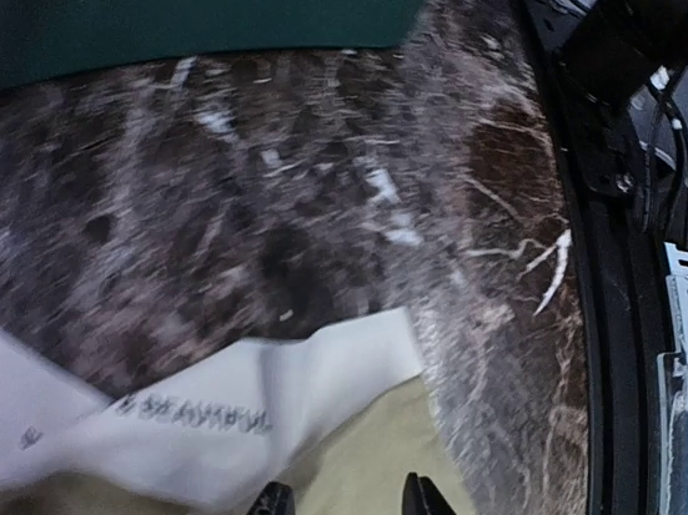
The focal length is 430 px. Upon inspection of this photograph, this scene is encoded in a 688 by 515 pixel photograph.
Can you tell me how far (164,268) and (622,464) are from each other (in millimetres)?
248

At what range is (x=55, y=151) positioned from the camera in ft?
0.597

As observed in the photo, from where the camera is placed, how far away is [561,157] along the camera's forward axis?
237 millimetres

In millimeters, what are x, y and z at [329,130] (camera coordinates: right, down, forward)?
(-8, -65, 212)

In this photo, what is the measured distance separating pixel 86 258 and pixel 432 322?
0.157 meters

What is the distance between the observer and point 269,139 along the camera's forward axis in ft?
0.669

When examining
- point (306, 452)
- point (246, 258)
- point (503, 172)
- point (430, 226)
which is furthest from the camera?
point (503, 172)

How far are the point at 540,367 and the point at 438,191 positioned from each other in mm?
100

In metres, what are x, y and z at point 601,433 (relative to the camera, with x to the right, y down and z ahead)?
(0.132, 0.089, 0.179)

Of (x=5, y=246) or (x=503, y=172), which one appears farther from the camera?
(x=503, y=172)

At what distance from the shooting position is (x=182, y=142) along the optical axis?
0.195 meters

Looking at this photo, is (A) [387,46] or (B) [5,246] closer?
(B) [5,246]

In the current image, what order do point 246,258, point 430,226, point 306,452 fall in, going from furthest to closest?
1. point 430,226
2. point 246,258
3. point 306,452

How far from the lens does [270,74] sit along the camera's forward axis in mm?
220

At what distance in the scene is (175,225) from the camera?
0.591ft

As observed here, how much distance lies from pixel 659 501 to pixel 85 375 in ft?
0.987

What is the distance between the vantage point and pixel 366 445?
15.6 centimetres

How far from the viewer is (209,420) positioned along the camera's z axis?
15.4cm

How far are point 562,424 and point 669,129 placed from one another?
0.260 m

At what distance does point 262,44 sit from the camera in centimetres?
21.7

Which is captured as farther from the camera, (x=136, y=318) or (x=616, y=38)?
(x=616, y=38)

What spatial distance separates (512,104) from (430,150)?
0.078 m

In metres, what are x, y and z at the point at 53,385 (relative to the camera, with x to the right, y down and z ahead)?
(-0.122, 0.053, 0.145)
